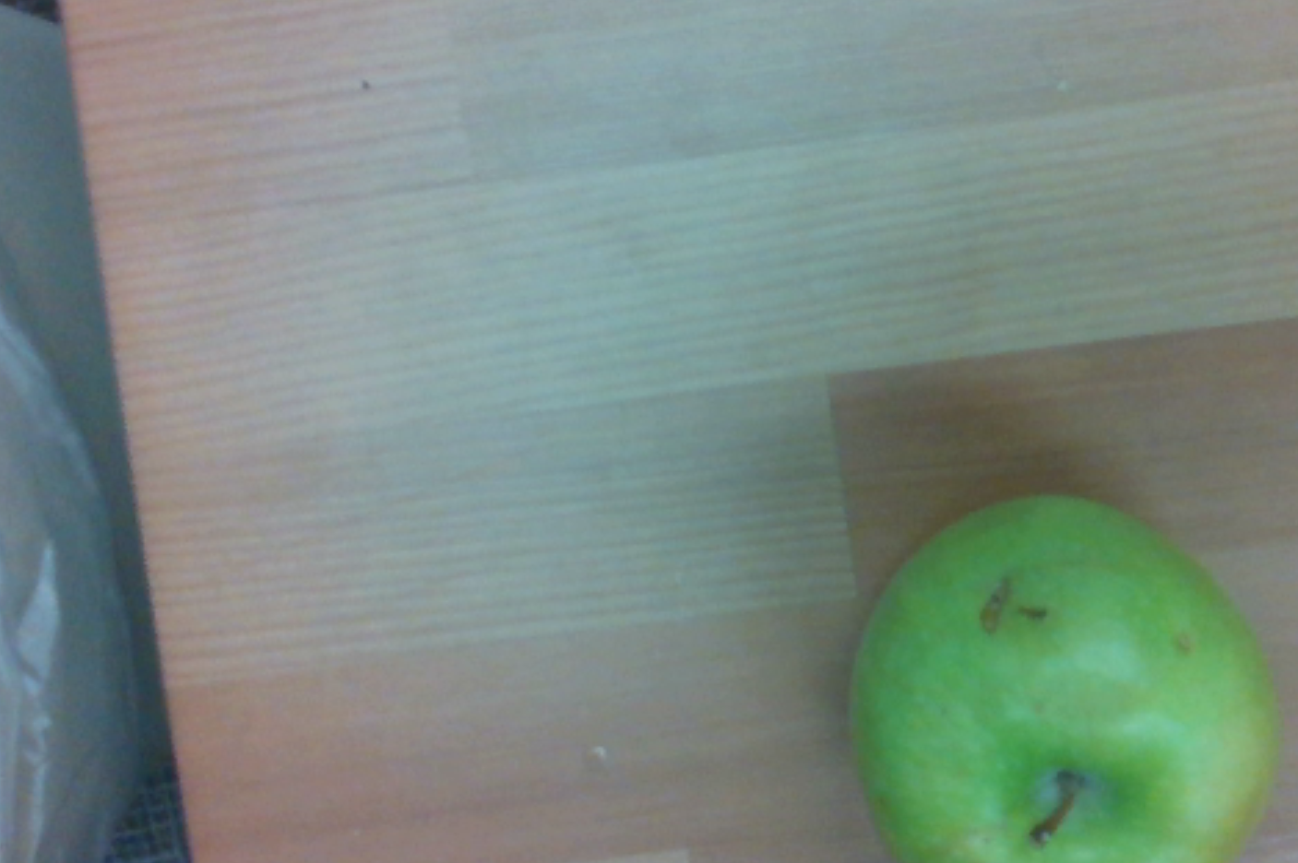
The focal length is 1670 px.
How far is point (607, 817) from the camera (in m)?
0.30
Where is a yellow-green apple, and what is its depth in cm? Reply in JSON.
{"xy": [1066, 723], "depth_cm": 24.8}
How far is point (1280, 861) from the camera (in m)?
0.30
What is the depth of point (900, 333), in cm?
29.4
